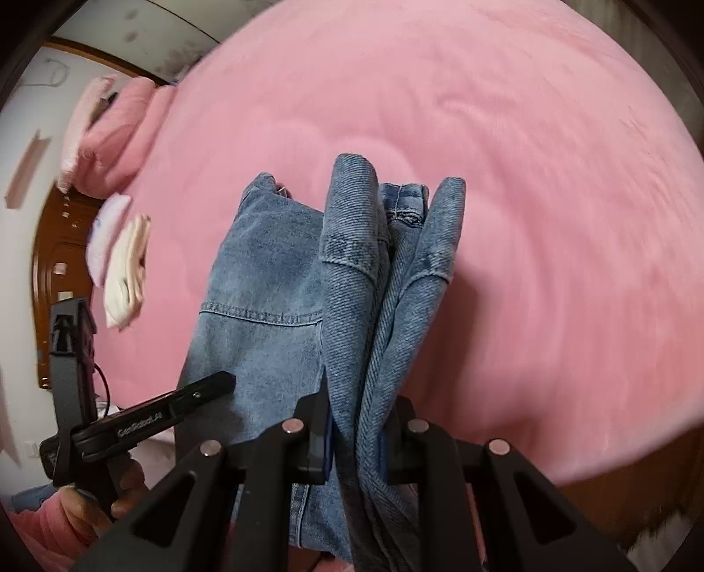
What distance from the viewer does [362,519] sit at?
0.09 m

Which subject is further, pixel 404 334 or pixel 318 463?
pixel 404 334

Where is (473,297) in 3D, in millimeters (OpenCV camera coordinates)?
(110, -6, 234)

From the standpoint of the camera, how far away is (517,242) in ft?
0.72

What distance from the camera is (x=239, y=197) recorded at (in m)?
0.40

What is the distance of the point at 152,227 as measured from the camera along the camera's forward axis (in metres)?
0.59

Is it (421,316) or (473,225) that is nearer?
(421,316)

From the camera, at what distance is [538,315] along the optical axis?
20.5cm

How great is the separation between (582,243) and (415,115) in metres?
0.24

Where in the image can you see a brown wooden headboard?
[57, 273]

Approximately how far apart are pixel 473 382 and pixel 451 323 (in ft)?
0.19

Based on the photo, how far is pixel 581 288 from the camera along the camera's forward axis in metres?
0.19

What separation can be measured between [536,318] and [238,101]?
0.74 metres

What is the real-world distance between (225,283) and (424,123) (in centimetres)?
28.6

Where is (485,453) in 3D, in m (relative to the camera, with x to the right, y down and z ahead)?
(0.039, 0.044, 0.064)

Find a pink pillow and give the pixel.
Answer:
(110,132)

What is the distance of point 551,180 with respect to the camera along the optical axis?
201 mm

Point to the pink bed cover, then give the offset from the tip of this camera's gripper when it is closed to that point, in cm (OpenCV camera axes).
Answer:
(528,198), offset (17.3, -14.2, 8.5)

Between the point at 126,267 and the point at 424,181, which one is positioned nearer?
the point at 424,181

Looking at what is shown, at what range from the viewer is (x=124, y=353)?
63.5 centimetres
